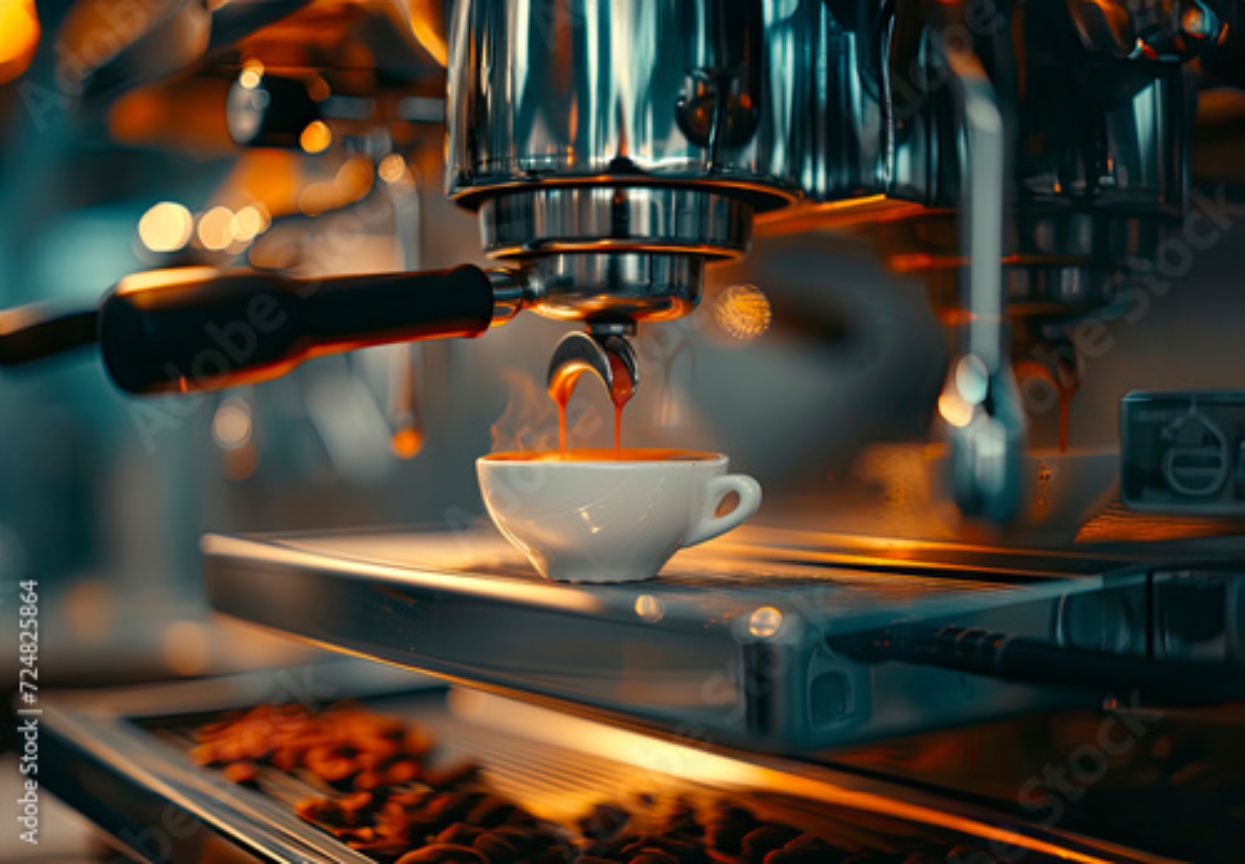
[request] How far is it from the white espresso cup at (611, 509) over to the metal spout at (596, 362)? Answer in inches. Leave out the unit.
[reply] 2.2
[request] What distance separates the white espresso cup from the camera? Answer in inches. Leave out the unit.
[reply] 23.8
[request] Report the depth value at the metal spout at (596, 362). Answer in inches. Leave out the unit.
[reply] 25.1
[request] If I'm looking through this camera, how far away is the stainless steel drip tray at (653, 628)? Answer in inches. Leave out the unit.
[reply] 21.3
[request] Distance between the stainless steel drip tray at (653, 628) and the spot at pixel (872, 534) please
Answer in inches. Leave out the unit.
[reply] 4.9
